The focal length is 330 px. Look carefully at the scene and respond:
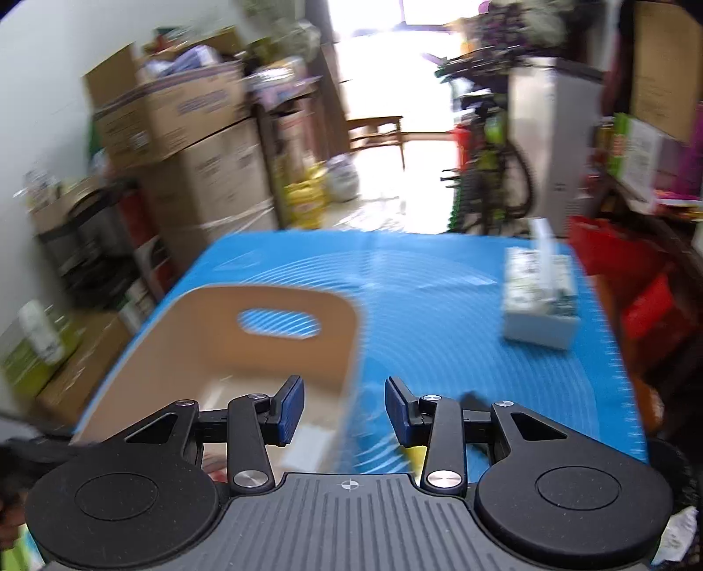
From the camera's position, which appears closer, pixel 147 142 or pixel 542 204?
pixel 147 142

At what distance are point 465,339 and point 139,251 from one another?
110.8 cm

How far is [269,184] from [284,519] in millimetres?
1357

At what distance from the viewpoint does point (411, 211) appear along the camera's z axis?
5.346 ft

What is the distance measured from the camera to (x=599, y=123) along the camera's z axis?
0.850m

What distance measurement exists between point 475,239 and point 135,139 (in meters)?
0.895

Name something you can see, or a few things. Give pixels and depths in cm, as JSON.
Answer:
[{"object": "tissue pack", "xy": [538, 302], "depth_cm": 32.2}, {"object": "mat", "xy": [439, 316], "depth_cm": 40.2}]

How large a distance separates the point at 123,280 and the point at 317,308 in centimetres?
101.7

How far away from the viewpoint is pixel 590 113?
853 millimetres

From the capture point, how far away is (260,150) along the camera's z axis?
3.741 feet

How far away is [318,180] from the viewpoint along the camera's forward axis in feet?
5.339

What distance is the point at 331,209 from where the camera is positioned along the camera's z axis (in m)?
1.728

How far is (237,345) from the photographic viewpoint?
0.342 meters

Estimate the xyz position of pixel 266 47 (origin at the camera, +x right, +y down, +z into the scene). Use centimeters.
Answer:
(-46.3, -143.3, 133.1)

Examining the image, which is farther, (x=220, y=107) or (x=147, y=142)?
(x=220, y=107)

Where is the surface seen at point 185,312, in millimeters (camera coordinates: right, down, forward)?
(-168, 3, 305)

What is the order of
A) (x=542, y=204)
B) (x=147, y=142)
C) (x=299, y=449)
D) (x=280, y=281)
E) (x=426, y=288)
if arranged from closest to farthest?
(x=299, y=449), (x=426, y=288), (x=280, y=281), (x=147, y=142), (x=542, y=204)

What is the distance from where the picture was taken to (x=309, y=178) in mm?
1614
